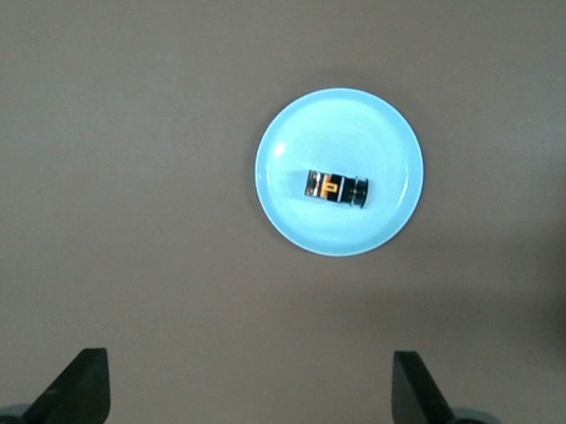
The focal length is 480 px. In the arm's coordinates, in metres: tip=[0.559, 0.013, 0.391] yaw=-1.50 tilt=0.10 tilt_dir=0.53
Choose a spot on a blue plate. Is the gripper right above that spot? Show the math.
Blue plate: at (347, 132)
Where the gripper would land: (288, 249)
Offset right in the image ~ 0.069 m
Offset up in the image ~ 0.131 m
Image right, in the arm's axes = (cos(yaw), sin(yaw)) = (cos(-1.50), sin(-1.50)) = (0.071, -0.997)
Image up, in the arm's axes = (-sin(yaw), cos(yaw)) = (0.997, 0.071)
Move = offset right * image right + offset up * image up = 0.069 * (0.071, -0.997) + 0.131 * (0.997, 0.071) = (0.136, -0.059) m
New position = tip + move = (0.559, 0.013) + (0.136, -0.059) = (0.695, -0.046) m
Length of the move = sqrt(0.136**2 + (-0.059)**2) = 0.148 m
Lined up (within 0.02 m)? 0.148 >= 0.02, so no
